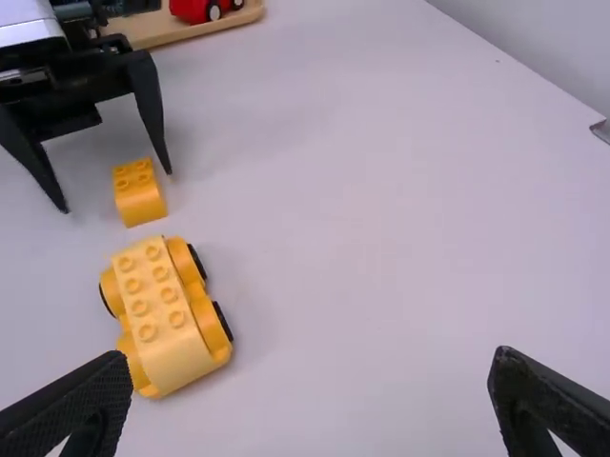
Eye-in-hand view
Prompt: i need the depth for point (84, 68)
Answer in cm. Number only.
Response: 25.2

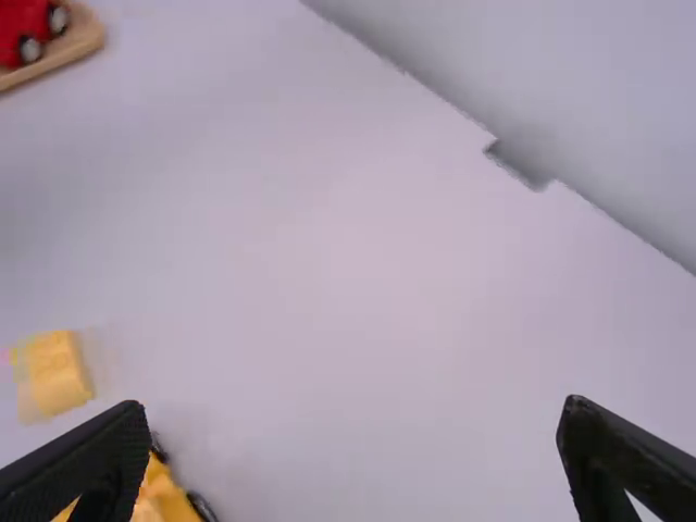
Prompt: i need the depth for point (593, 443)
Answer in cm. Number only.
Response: 8.1

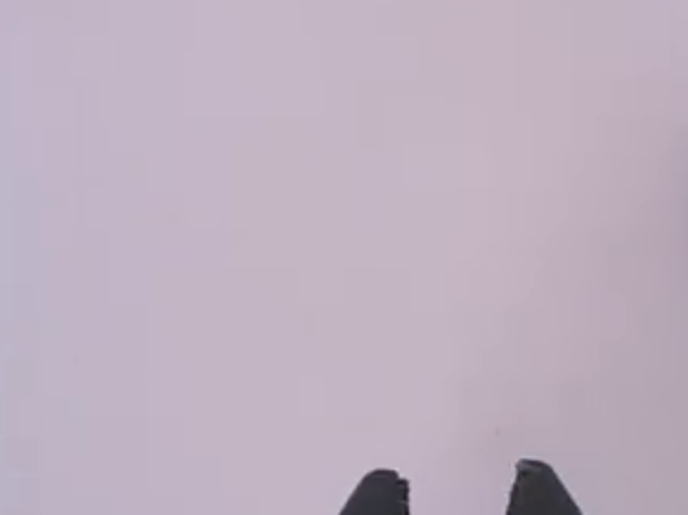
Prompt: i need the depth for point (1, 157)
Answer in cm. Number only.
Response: 38.2

